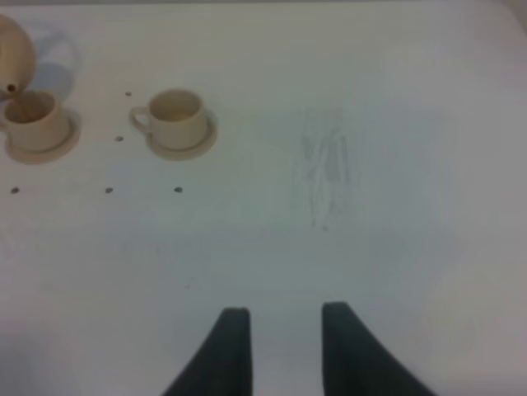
How far off is the cups seen at (x=33, y=123) from the hand's fingertips?
The gap from the gripper tips to the cups seen at (x=33, y=123) is around 16.9 inches.
